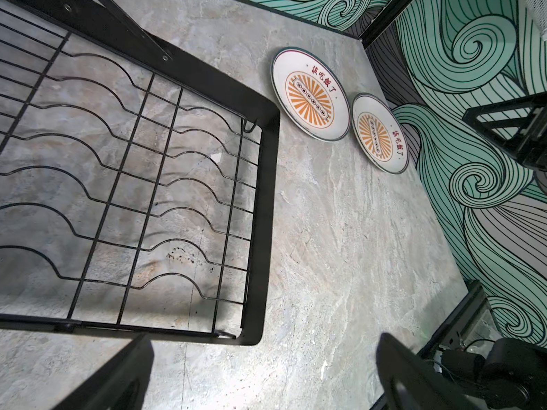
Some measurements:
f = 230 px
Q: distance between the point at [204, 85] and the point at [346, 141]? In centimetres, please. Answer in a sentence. That's roughly 32.2 cm.
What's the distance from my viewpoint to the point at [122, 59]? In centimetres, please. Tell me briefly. Depth: 28.8 cm.
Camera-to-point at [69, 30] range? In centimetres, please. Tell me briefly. About 25.7 cm.
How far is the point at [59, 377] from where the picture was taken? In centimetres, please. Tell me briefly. 18.8 cm or so.
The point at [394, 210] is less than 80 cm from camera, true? Yes
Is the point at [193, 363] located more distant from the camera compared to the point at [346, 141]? No
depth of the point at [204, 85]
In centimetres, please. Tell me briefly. 30.4 cm or so.
